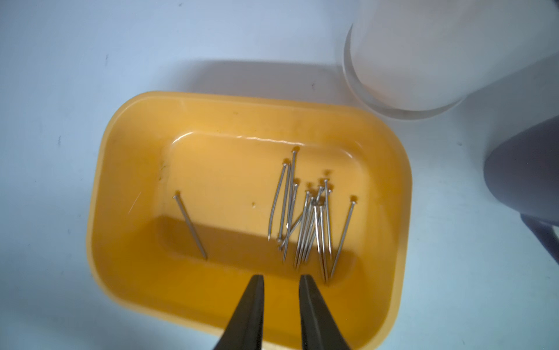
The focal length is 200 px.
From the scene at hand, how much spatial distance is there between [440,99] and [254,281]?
0.560ft

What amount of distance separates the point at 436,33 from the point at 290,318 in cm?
19.5

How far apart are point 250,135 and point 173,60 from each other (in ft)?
0.439

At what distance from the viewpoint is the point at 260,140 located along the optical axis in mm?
209

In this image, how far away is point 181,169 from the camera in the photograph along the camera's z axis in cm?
22.1

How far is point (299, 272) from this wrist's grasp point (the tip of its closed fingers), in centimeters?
11.3

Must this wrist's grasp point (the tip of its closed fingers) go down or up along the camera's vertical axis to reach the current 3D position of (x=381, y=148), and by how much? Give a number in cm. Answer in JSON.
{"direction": "up", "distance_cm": 6.8}

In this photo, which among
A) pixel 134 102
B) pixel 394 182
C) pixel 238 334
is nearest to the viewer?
pixel 238 334

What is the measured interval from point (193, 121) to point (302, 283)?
0.574 ft

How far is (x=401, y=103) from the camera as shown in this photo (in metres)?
0.160

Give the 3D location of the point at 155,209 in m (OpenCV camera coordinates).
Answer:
(-0.137, 0.037, 0.217)

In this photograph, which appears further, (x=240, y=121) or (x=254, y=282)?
(x=240, y=121)

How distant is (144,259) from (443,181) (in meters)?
0.297

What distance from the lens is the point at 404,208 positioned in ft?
0.427

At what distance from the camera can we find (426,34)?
95 mm

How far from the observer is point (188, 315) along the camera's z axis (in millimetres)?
151

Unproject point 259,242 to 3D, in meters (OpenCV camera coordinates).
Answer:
(-0.021, 0.067, 0.205)

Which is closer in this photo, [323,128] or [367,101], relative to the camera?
[323,128]

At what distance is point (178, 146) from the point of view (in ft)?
0.728

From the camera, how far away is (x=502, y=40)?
8.0cm

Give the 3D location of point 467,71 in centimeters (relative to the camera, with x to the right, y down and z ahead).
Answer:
(10.1, -5.1, 10.6)

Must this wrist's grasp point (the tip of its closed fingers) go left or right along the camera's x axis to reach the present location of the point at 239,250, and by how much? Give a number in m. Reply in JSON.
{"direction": "left", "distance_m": 0.044}

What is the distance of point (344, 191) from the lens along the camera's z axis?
19.4cm

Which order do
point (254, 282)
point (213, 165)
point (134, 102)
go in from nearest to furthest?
point (254, 282)
point (134, 102)
point (213, 165)

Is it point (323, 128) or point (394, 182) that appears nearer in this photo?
point (394, 182)

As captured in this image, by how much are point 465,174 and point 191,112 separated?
10.18 inches

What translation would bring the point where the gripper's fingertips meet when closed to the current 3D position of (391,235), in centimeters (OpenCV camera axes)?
(7.9, -0.9, 4.5)
